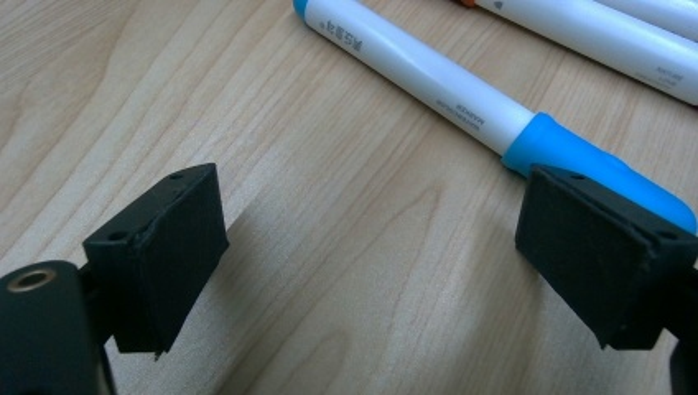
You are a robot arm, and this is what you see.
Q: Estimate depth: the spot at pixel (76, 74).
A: Looks like 12.2 cm.
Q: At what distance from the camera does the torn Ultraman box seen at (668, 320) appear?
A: I can't spot any torn Ultraman box.
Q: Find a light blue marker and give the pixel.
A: (461, 91)
